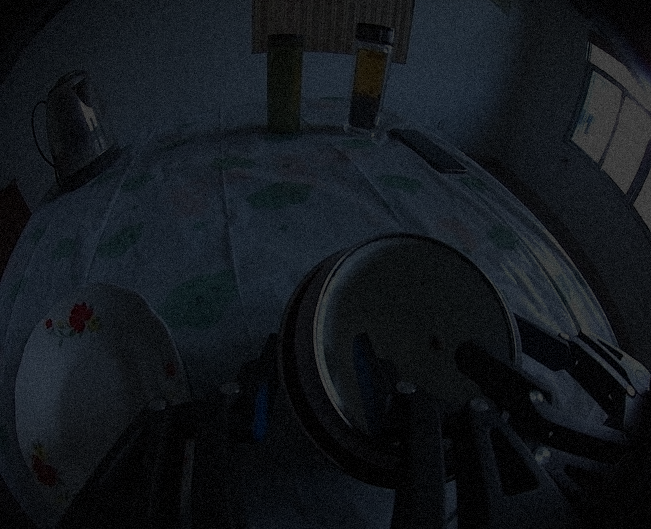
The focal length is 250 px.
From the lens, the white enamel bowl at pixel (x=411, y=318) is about 5.4 inches away.
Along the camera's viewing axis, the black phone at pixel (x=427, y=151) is 14.4 inches out.
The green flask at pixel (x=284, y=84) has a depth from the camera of 12.1 inches.
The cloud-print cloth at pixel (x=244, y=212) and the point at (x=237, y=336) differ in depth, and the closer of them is the point at (x=237, y=336).
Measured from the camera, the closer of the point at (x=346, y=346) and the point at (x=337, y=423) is the point at (x=337, y=423).
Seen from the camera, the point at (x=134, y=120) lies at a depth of 41.2 inches.
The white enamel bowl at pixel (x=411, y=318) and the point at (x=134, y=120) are 74.1 inches apart.
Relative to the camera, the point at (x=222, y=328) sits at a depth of 6.4 inches.
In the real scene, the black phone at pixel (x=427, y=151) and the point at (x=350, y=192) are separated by 8.9 inches, point to point.
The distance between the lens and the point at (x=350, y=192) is 10.6 inches.
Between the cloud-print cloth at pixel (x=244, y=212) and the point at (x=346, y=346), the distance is 7.0 inches.
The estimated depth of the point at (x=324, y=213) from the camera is 9.6 inches.
